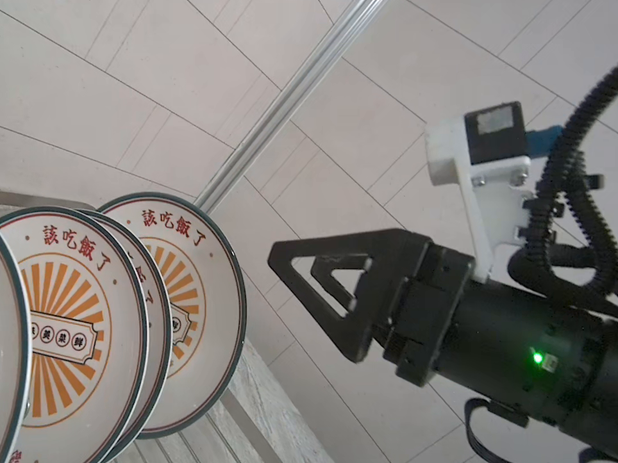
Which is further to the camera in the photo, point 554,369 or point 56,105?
point 56,105

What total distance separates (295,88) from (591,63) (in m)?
0.405

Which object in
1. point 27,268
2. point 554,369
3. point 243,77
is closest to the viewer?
point 554,369

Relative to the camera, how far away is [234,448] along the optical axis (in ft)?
1.656

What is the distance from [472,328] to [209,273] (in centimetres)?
19.7

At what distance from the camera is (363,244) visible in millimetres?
246

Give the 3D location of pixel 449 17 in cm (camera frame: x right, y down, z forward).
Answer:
(20.2, -31.5, 79.6)

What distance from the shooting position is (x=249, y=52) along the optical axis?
712 mm

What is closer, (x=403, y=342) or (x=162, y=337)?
(x=403, y=342)

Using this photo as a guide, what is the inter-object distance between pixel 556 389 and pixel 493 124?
0.127 meters

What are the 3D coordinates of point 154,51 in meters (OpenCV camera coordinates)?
(-0.215, -0.236, 0.573)

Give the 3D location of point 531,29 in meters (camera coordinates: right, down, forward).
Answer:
(0.295, -0.270, 0.759)

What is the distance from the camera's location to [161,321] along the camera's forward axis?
0.274 metres

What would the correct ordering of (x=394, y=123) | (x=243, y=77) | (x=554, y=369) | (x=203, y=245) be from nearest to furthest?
(x=554, y=369) → (x=203, y=245) → (x=243, y=77) → (x=394, y=123)

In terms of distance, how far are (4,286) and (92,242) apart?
10.0 cm

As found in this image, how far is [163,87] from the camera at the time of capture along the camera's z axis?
0.627 metres

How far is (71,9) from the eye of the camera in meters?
0.451

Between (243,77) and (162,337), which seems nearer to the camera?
(162,337)

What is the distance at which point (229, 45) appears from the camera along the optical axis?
0.669 metres

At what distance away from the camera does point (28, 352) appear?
0.516ft

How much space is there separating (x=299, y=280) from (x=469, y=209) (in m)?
0.097

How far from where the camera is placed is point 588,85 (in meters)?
0.731

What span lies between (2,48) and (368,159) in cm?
59.0
